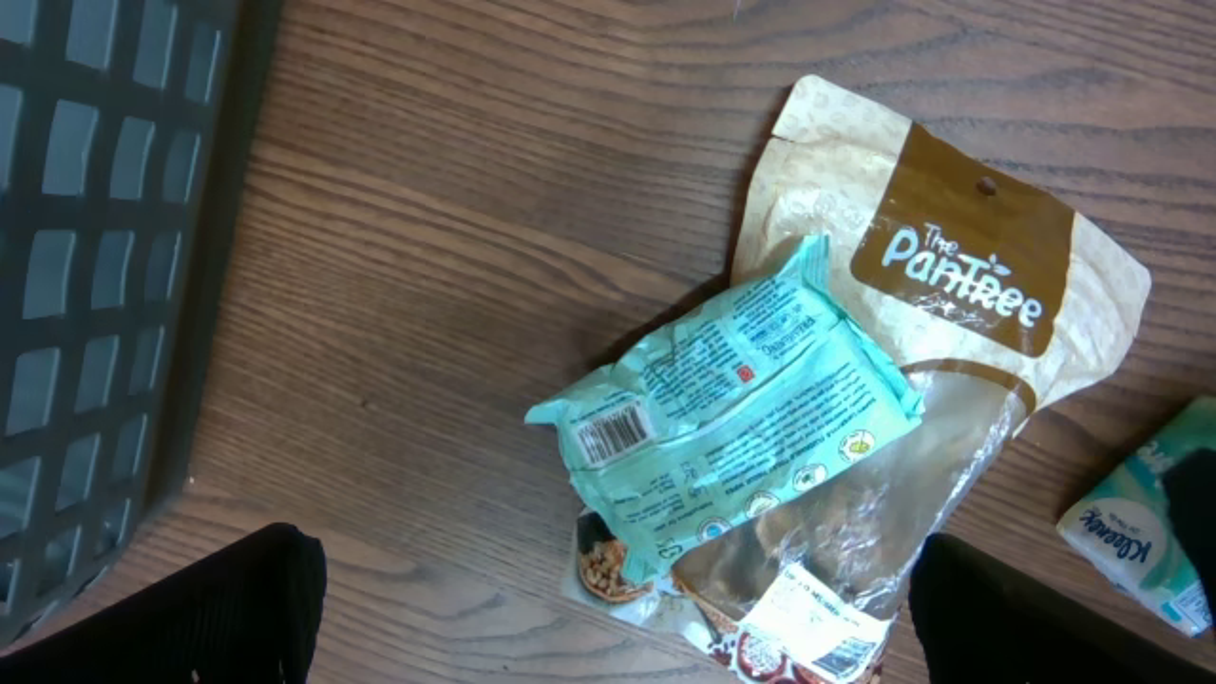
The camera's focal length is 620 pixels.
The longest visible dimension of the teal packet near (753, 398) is 0.114m.
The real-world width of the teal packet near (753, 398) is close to 0.074m.
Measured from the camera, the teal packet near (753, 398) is 0.214m away.
